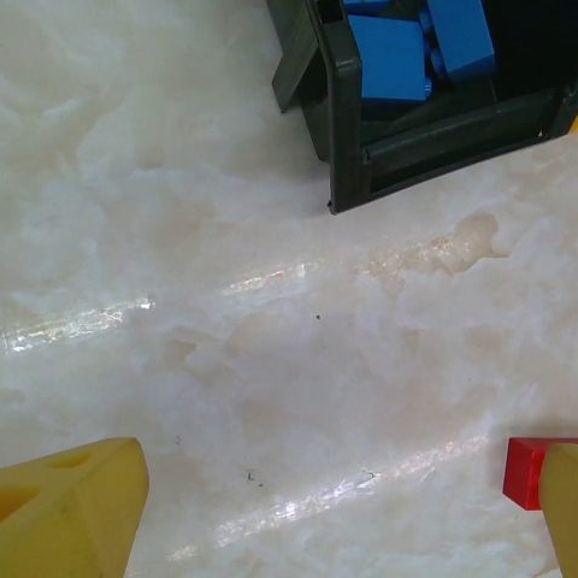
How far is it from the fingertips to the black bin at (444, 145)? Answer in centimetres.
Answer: 14.4
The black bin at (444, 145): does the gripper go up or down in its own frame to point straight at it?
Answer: up
